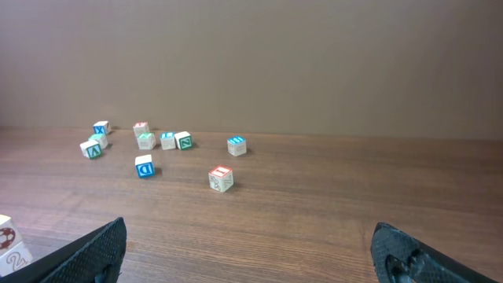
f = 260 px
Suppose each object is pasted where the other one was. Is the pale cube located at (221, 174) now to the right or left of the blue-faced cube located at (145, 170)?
left
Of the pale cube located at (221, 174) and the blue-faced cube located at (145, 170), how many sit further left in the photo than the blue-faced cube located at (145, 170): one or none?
none
